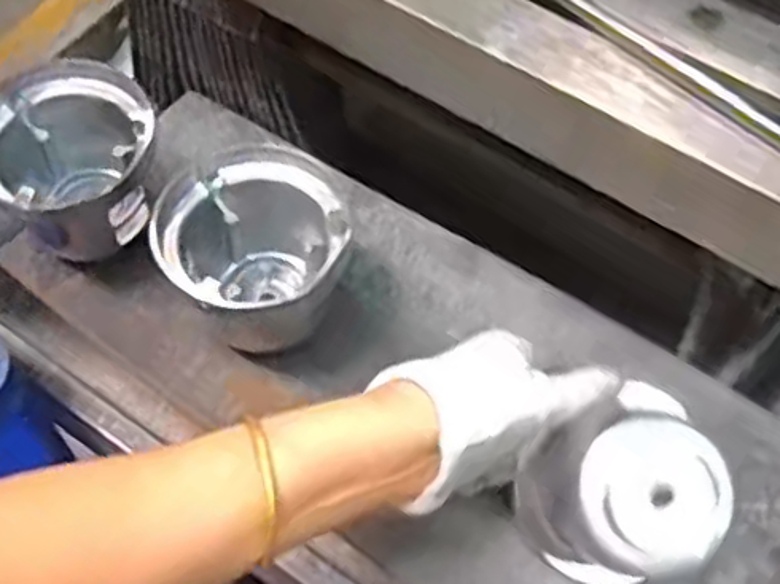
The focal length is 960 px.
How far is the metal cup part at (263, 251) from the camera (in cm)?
50.3
